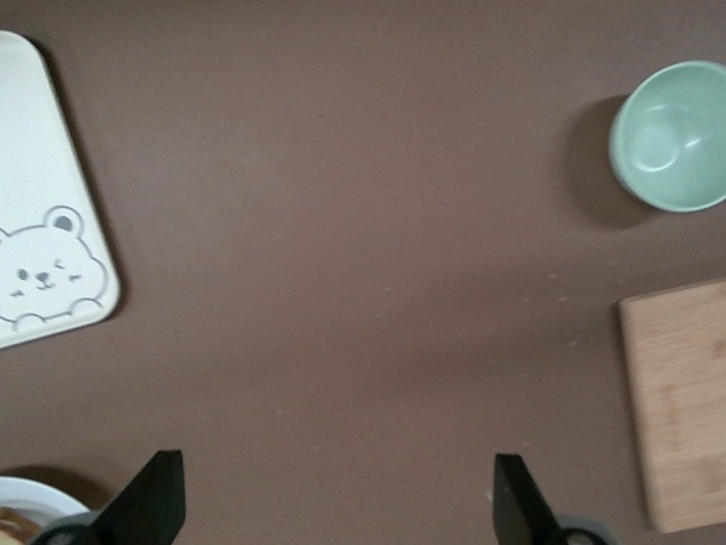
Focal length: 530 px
### Camera-to-spot at (491, 78) range in mm?
473

### Check whether the distance from the camera to the spot at (329, 383) is below 870 millimetres.
Yes.

### The spot at (711, 148) is how far from the camera in mm?
446

### Report the depth value at the spot at (165, 192). Report lengths in mm.
495

### Camera distance of the spot at (189, 329) in mm?
509

### What's the camera's distance to the spot at (3, 333) in mm?
509

